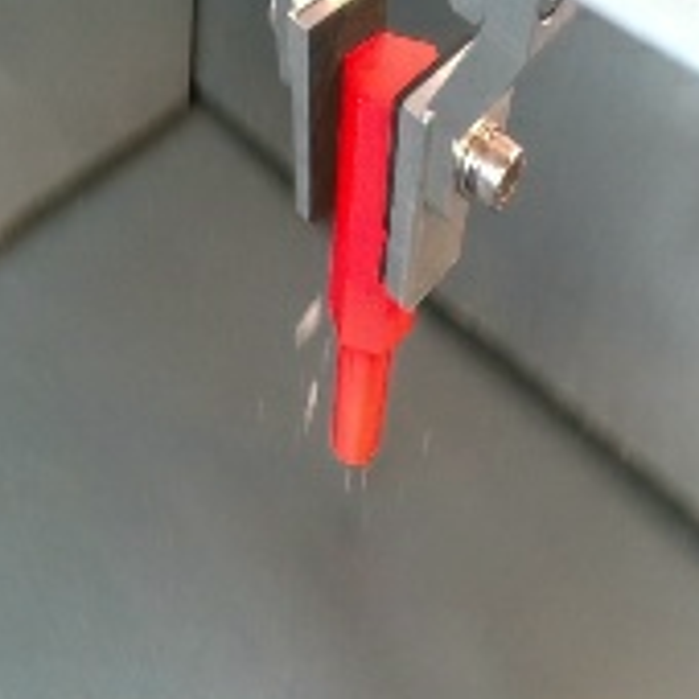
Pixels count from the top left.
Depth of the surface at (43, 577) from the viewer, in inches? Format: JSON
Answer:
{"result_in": 7.9}
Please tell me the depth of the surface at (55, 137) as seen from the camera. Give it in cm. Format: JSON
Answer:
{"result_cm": 28.2}
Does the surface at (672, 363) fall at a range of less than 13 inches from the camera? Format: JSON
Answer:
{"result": true}
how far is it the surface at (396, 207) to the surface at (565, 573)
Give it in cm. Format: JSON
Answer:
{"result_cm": 13.0}
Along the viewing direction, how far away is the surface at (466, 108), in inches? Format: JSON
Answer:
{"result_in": 4.3}
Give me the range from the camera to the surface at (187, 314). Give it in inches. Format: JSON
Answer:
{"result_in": 10.2}
